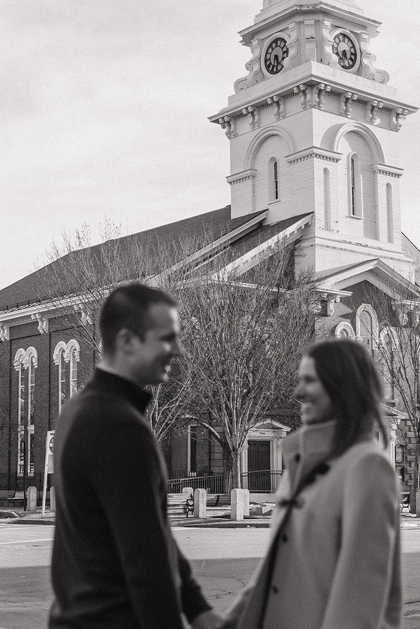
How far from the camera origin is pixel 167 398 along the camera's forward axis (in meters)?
36.7

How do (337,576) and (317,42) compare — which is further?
(317,42)

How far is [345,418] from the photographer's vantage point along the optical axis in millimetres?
3187

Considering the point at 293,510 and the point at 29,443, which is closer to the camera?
the point at 293,510

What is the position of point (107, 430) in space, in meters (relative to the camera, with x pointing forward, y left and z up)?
(3.04, 0.30, -0.35)

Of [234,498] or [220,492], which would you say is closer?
[234,498]

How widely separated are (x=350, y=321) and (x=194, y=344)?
46.9ft

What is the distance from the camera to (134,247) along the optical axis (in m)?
38.5

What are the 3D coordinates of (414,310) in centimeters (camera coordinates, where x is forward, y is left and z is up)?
(4537, -916, 18)

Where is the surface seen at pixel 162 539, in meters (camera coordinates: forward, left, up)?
(3.00, 0.14, -0.66)

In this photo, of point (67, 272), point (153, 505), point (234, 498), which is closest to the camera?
point (153, 505)

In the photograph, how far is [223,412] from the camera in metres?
35.3

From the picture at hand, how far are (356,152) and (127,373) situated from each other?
49.0m

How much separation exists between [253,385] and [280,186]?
17673 mm

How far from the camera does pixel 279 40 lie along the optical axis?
52036 mm

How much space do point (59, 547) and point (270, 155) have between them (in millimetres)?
49051

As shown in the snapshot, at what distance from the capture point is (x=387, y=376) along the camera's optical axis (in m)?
45.7

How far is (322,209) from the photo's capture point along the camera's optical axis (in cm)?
4857

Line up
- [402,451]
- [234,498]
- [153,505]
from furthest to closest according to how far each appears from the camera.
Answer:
[402,451] → [234,498] → [153,505]

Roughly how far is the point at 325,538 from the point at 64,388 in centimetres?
4669

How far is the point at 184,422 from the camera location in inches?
1580

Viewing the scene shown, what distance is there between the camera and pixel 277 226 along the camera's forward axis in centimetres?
4835

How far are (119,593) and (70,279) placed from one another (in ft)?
115
